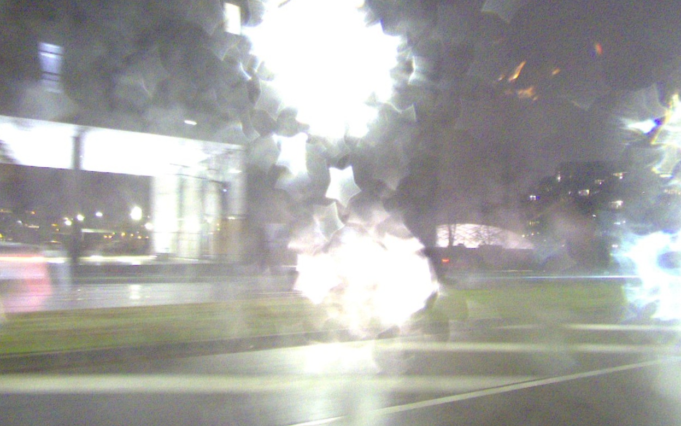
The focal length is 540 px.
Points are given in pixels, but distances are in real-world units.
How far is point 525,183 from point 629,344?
28.7 meters

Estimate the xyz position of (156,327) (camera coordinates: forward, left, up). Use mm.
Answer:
(7391, 2627, -1568)

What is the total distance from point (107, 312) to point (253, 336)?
314 cm

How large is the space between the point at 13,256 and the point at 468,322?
43.5 feet

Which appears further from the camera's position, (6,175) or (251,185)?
(251,185)

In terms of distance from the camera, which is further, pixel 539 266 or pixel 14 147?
pixel 539 266

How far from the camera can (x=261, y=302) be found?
34.7 ft

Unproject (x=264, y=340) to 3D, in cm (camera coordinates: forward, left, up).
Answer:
(735, 106, -170)

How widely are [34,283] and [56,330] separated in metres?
10.7

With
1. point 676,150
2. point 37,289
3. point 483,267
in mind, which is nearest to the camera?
point 37,289

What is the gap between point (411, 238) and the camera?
40093 mm

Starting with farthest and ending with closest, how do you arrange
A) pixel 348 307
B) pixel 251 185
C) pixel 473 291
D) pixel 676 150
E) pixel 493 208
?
pixel 676 150
pixel 493 208
pixel 251 185
pixel 473 291
pixel 348 307

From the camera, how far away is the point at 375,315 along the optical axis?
9.25 metres

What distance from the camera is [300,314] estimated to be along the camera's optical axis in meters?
9.03

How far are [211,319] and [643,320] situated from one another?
28.2ft

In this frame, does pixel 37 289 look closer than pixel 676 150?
Yes

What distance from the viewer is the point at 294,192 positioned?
1342 inches

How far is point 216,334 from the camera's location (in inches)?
277

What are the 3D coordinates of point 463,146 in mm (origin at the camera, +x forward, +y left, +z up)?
(29310, -6379, 3330)

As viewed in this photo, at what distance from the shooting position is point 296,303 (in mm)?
10751

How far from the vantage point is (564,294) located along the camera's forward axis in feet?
47.8

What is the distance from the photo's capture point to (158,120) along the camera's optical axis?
28.8 meters

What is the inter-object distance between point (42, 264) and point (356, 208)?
23453mm
